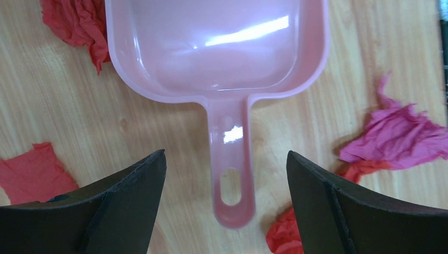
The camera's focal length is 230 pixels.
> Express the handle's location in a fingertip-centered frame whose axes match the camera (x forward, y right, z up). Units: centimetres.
[-0.7, 0.1, 2.8]
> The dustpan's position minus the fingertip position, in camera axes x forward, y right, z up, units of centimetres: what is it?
[2.0, -0.3, 7.2]
